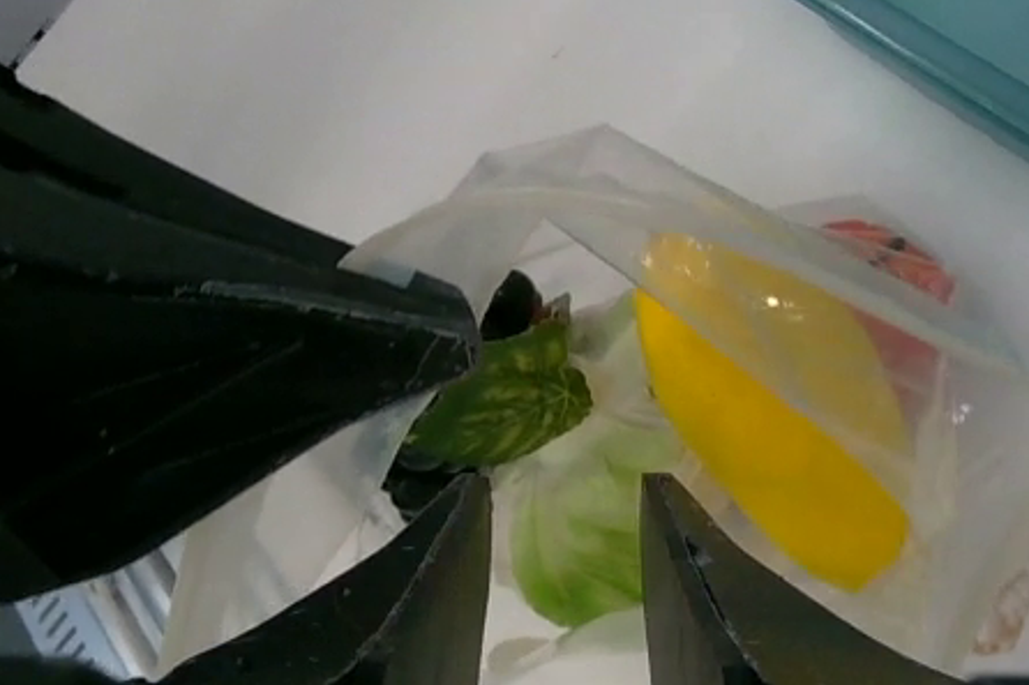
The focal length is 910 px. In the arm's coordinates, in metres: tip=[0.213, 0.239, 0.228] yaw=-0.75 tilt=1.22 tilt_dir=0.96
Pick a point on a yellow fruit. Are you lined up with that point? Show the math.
Yellow fruit: pixel (808, 494)
Where the gripper would land if lowered straight down: (773, 593)
Gap right in the picture: about 0.027 m
Gap up in the picture: about 0.018 m
Picture right, in the arm's axes = (cos(yaw), sin(yaw)) = (cos(-0.75), sin(-0.75)) = (0.732, -0.682)
Picture up, in the arm's axes = (-sin(yaw), cos(yaw)) = (0.682, 0.732)
Move = gap right * picture right + gap up * picture up = 0.027 * (0.732, -0.682) + 0.018 * (0.682, 0.732) = (0.032, -0.005) m
Goal = tip + move = (0.213, 0.239) + (0.032, -0.005) = (0.245, 0.234) m
Length of the move = sqrt(0.032^2 + (-0.005)^2) = 0.032 m
Lined up (within 0.02 m)? 0.032 >= 0.02, so no
